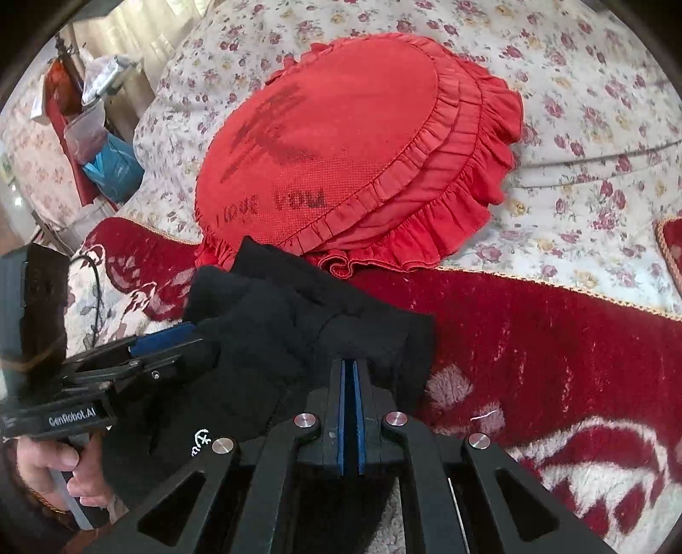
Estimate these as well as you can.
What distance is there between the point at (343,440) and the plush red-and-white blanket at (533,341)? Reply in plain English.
About 0.118 m.
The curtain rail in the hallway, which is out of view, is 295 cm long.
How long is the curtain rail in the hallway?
The curtain rail in the hallway is 295 cm long.
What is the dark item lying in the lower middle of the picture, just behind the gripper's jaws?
It is a piece of folded black fabric, probably a garment.
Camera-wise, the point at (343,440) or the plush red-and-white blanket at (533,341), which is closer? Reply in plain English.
The point at (343,440).
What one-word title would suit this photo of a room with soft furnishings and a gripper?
Bedding
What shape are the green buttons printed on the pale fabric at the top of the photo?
The pale fabric is printed with flowers, mostly pink and red, rather than green buttons.
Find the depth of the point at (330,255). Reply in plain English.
Roughly 0.202 m from the viewpoint.
